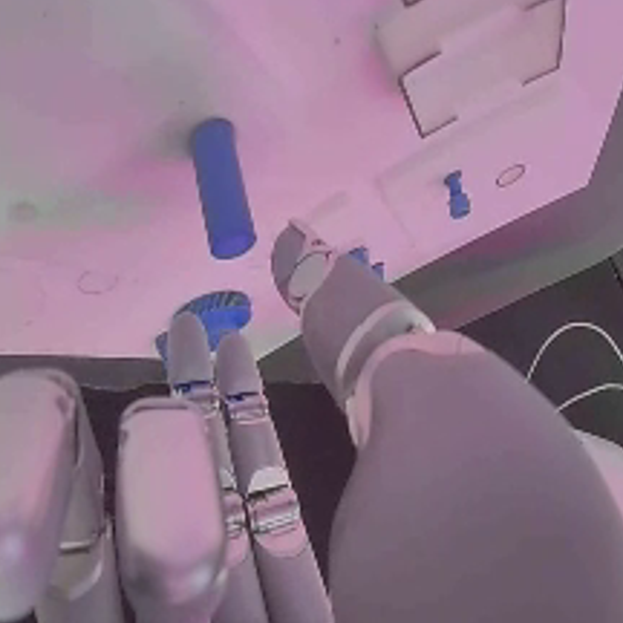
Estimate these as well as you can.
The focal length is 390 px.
camera range to the small blue peg at (214, 188) - 13 cm
depth to the surface at (615, 145) - 24 cm
the surface at (540, 24) z distance from camera - 12 cm
sensor-to-surface at (555, 165) distance - 25 cm
distance from the small blue peg at (214, 188) to the surface at (549, 338) - 70 cm
range to the surface at (549, 338) - 64 cm
foreground pick, the surface at (134, 53) vs the surface at (509, 269) - the surface at (134, 53)
viewer distance to the surface at (546, 59) - 13 cm
